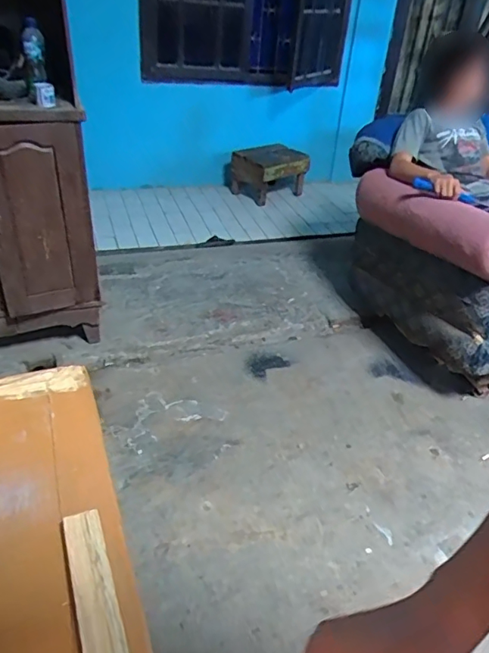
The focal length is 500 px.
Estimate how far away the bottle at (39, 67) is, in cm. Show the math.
Edge pixels: (30, 16), (44, 105)
Actual size ≈ 26.0 cm
Size in the image = sqrt((44 - 30)^2 + (105 - 16)^2) = 90 px
Distance = focal length * actual size / size in the image = 500 * 26.0 / 90 = 144.4 cm
